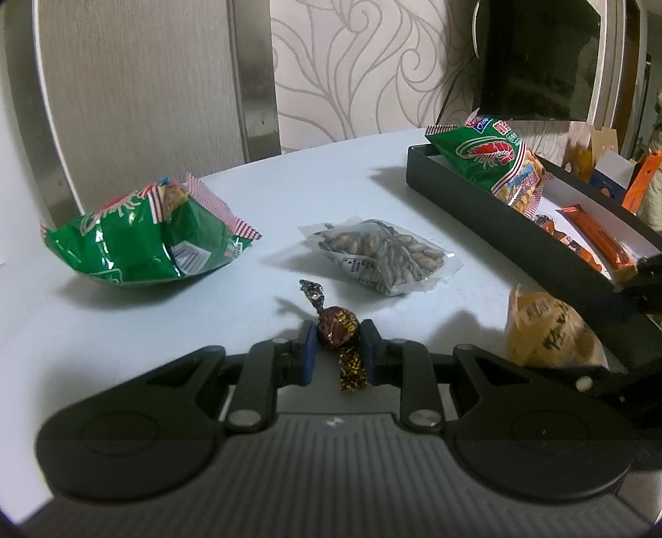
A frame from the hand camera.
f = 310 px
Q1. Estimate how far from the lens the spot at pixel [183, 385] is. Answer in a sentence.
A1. The camera is 8 cm from the spot at pixel [183, 385].

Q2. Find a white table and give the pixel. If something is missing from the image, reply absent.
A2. [124, 331]

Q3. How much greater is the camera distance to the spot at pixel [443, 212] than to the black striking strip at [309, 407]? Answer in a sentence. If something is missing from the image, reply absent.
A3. absent

